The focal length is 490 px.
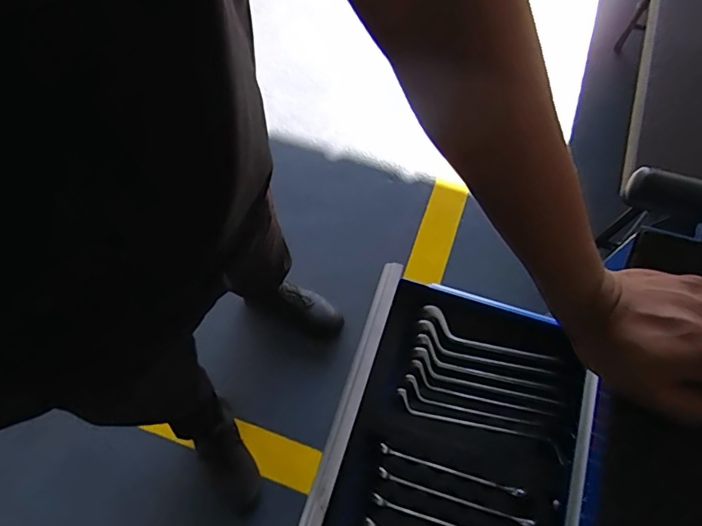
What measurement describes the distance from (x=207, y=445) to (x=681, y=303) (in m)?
1.080

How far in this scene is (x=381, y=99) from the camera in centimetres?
146.4

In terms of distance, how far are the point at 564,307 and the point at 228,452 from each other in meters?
1.008

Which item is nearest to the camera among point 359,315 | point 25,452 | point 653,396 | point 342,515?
point 653,396

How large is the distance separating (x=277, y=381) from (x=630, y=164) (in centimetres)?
96.2

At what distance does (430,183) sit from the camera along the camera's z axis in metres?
1.446

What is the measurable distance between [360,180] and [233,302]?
55.0 centimetres

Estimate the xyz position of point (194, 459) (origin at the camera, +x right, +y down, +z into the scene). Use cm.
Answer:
(-36.7, 46.2, 114.2)

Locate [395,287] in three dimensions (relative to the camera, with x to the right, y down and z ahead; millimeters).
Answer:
(48, 26, 524)

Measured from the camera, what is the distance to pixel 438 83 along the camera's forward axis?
1.042ft

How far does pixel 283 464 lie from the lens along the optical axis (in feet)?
3.880

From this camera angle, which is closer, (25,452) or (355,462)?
(355,462)

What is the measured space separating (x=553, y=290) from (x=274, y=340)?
0.968 metres

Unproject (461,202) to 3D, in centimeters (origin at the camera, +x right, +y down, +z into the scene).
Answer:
(32.1, -17.7, 141.2)

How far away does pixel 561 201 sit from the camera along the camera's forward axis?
0.322m

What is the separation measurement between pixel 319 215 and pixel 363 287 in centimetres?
26.8

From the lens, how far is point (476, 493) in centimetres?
46.7

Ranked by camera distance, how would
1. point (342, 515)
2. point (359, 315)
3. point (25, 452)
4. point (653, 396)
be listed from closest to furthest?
1. point (653, 396)
2. point (342, 515)
3. point (25, 452)
4. point (359, 315)

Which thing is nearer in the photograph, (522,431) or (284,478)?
(522,431)

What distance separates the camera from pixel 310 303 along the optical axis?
1267 millimetres

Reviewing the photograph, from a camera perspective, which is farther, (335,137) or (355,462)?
(335,137)

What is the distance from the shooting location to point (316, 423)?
120.3 centimetres

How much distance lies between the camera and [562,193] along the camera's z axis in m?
0.320
